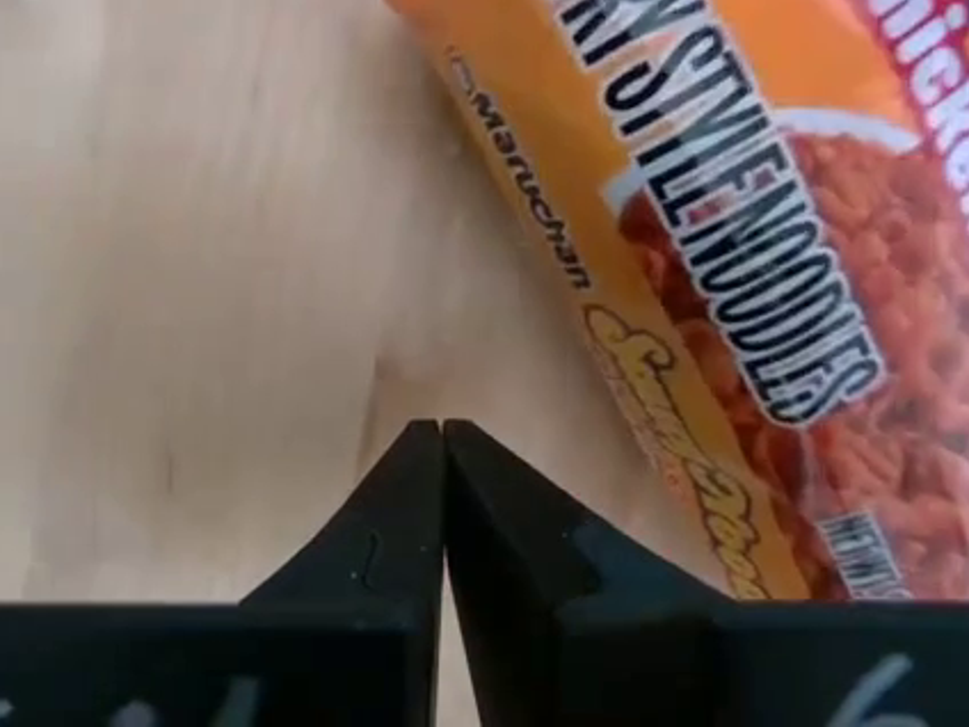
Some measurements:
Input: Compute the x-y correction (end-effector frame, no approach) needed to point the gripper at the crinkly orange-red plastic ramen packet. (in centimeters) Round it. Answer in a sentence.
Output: The lateral and vertical move bringing the gripper in line with the crinkly orange-red plastic ramen packet is 4 cm right and 5 cm up.
